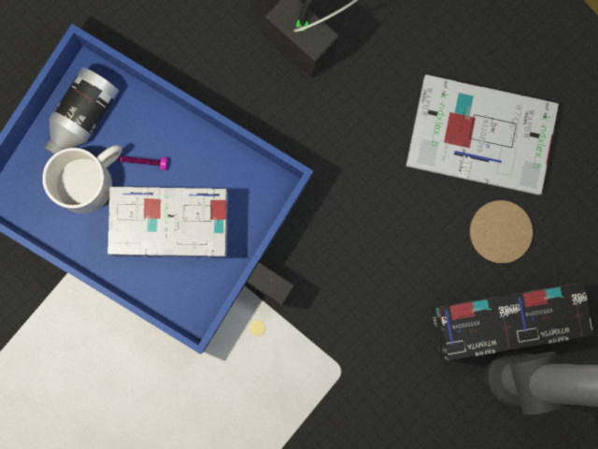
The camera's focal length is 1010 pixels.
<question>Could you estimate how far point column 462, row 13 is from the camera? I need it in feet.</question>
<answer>5.0 ft</answer>
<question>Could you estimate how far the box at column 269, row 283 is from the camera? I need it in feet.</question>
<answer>4.6 ft</answer>
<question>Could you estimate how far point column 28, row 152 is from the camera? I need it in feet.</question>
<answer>4.8 ft</answer>
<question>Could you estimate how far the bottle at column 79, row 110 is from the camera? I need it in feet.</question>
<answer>4.7 ft</answer>
